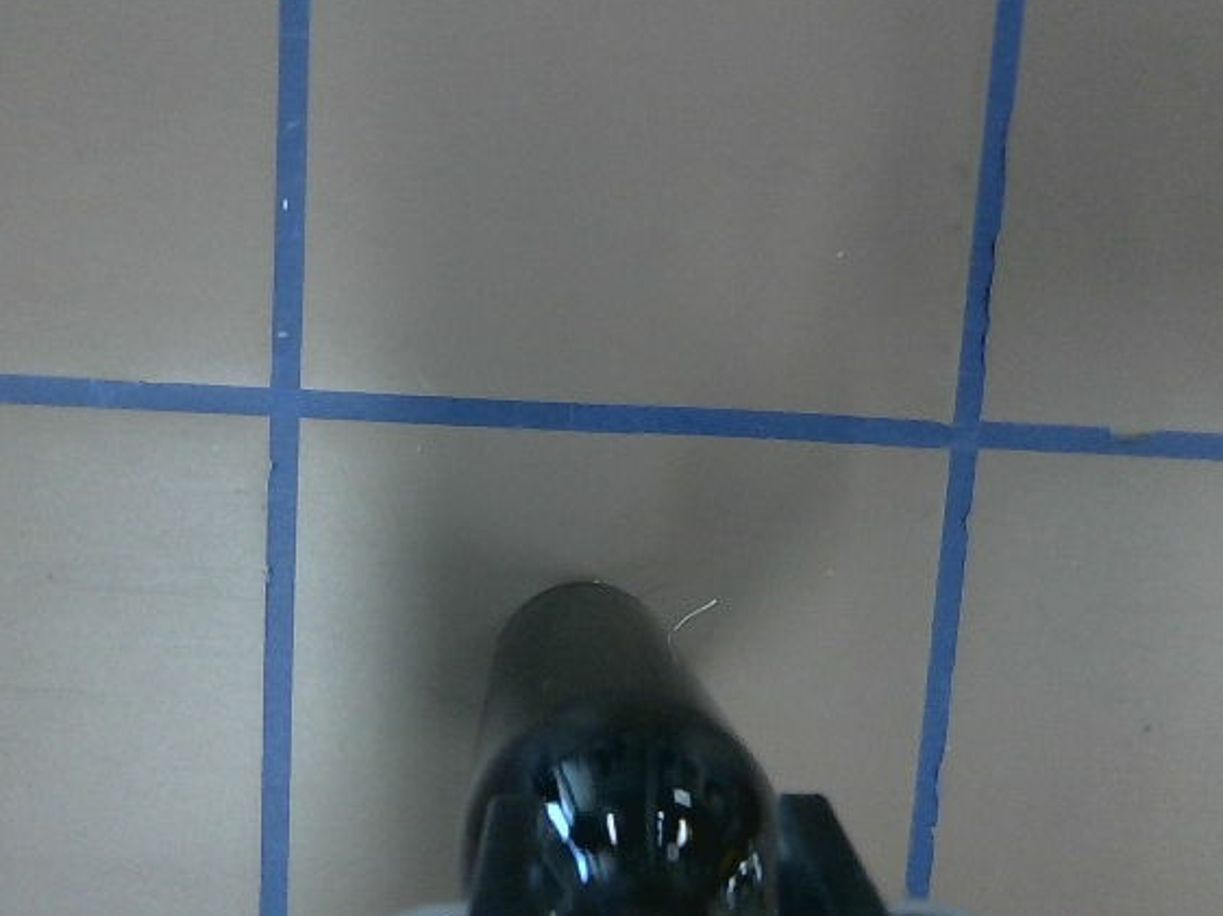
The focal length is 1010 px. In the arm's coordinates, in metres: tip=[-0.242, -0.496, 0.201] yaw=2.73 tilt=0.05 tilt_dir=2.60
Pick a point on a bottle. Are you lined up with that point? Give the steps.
Bottle: at (608, 777)
Where the gripper would land: (637, 780)
Offset right in the picture ≈ -0.005 m
Offset up in the picture ≈ 0.000 m
Picture right, in the arm's axes = (cos(yaw), sin(yaw)) = (cos(2.73), sin(2.73)) = (-0.916, 0.400)
Picture up, in the arm's axes = (-sin(yaw), cos(yaw)) = (-0.400, -0.916)
Move = offset right × picture right + offset up × picture up = -0.005 × (-0.916, 0.400) + 0.000 × (-0.400, -0.916) = (0.005, -0.002) m
Target = tip + move = (-0.242, -0.496) + (0.005, -0.002) = (-0.237, -0.498) m
Length of the move = √(0.005² + (-0.002)²) = 0.005 m
Lined up (within 0.02 m)? 0.005 < 0.02, so yes
